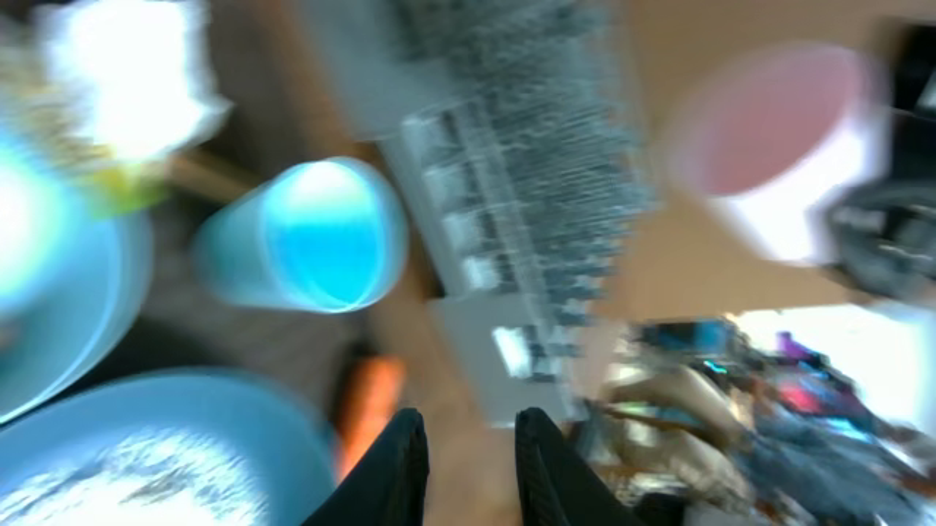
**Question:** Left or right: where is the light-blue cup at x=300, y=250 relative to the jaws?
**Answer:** left

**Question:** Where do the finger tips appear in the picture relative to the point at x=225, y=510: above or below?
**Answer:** above

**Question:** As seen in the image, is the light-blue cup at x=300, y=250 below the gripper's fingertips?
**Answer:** no

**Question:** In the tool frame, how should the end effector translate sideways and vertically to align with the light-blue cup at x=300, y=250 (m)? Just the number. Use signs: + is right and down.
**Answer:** -0.103, 0.046

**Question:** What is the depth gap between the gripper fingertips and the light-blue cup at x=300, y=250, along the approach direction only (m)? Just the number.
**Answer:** 0.189

